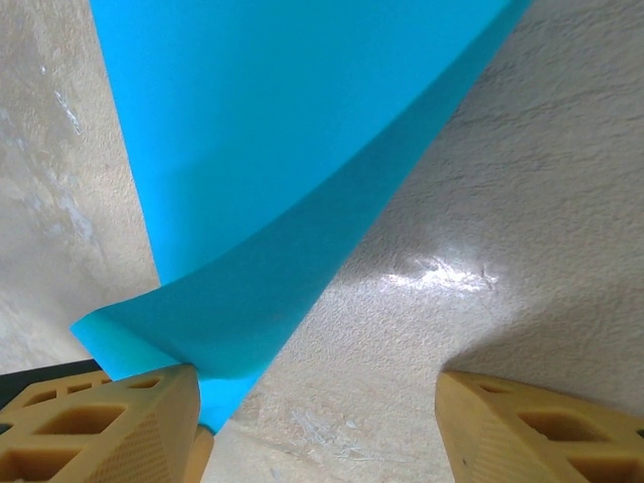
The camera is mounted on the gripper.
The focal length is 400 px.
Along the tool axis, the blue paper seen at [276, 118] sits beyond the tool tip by 0.3 in.
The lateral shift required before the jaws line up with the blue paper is 0.4 in to the left.
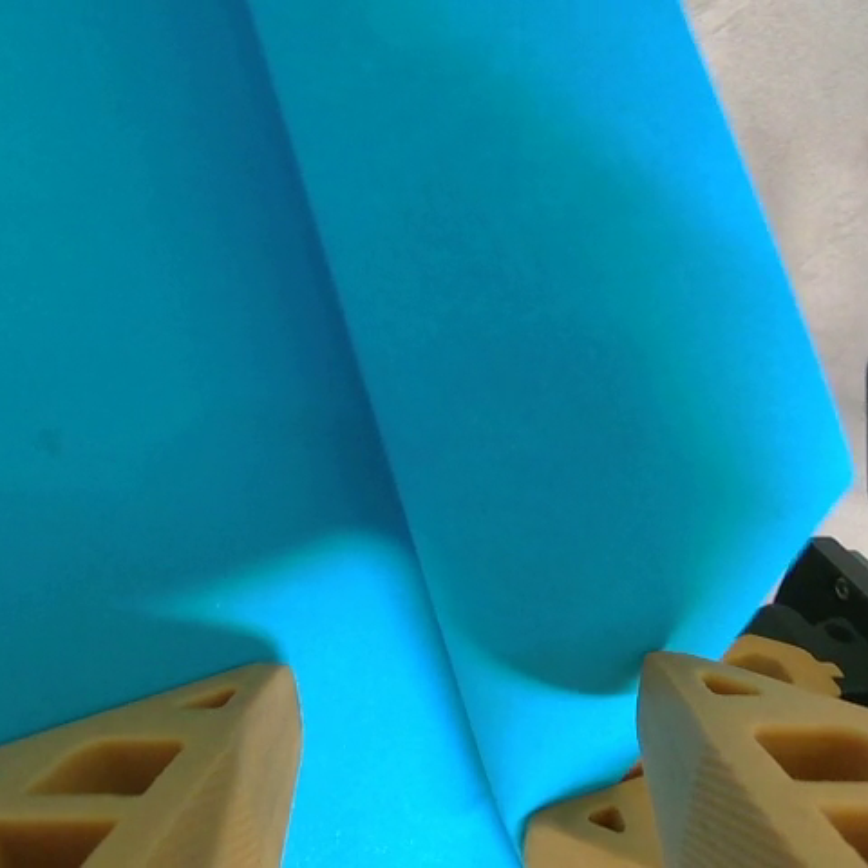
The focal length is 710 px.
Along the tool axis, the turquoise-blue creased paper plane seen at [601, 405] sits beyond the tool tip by 0.5 in.
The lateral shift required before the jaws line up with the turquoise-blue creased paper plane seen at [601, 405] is 0.7 in to the right.
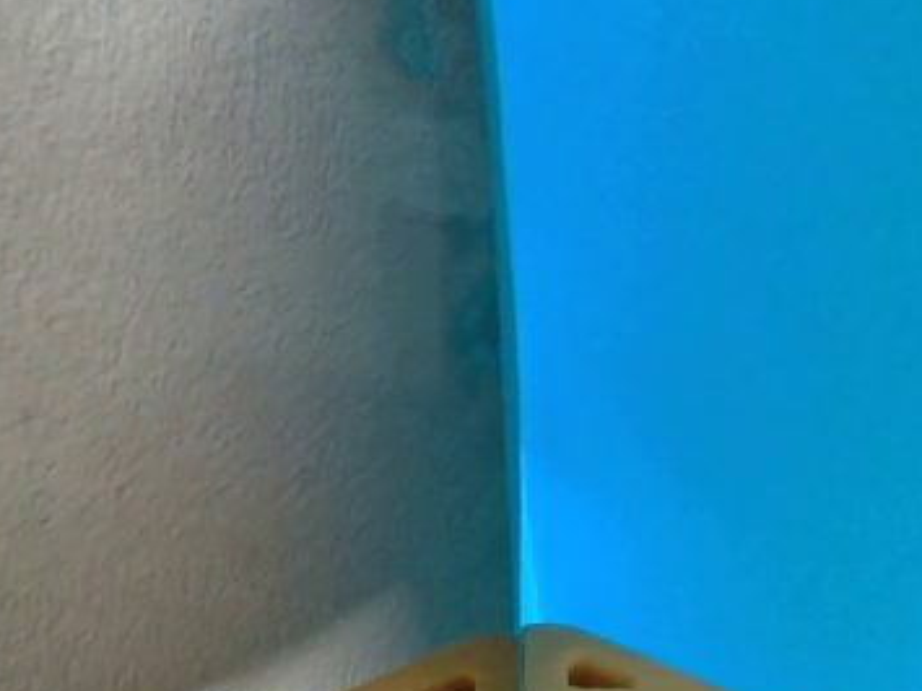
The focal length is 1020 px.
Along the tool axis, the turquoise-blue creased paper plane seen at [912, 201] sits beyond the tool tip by 1.3 in.
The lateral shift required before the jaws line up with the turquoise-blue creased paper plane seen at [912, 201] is 1.7 in to the right.
